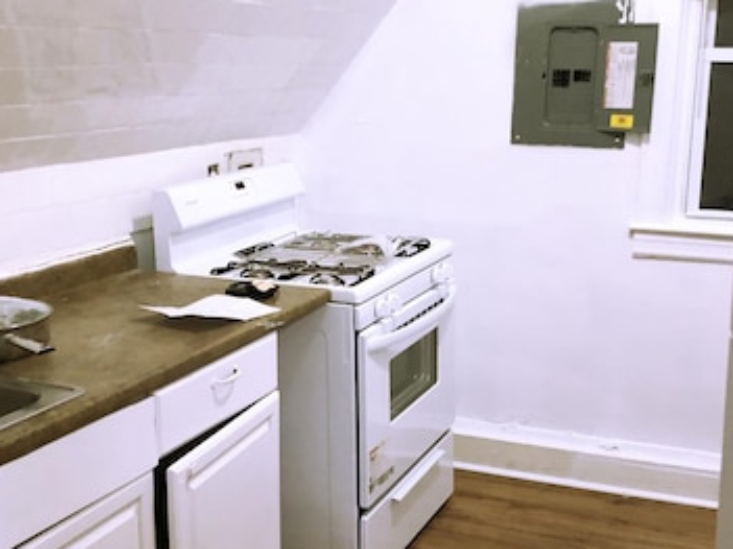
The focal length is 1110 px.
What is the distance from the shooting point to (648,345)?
3.80 metres

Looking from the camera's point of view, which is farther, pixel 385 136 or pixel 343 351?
pixel 385 136

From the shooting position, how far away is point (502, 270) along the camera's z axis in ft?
13.0

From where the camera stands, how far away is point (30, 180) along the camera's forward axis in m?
2.80

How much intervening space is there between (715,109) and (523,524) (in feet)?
4.93

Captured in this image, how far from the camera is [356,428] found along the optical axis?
3.03 m

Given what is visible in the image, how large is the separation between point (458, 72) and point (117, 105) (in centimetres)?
140

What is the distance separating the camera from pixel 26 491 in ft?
6.05

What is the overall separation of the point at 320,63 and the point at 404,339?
1.12 meters

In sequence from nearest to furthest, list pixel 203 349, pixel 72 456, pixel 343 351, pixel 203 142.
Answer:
pixel 72 456 → pixel 203 349 → pixel 343 351 → pixel 203 142

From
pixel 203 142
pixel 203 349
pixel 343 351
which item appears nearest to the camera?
pixel 203 349

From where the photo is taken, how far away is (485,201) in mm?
3932

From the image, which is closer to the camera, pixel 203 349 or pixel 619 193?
pixel 203 349

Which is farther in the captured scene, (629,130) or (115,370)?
(629,130)

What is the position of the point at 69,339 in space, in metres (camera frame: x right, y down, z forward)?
(-0.65, 0.14, 2.43)

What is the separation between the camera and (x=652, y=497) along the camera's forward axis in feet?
12.6

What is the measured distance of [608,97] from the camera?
3.70 meters

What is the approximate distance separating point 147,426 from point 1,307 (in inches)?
19.3

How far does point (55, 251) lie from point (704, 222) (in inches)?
83.0

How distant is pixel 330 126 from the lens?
162 inches

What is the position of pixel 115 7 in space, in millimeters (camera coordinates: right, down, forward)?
(-568, -604, 2547)

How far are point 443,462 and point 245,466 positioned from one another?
1265 mm

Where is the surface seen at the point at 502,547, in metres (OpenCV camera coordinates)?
(0.43, 0.86, 3.46)
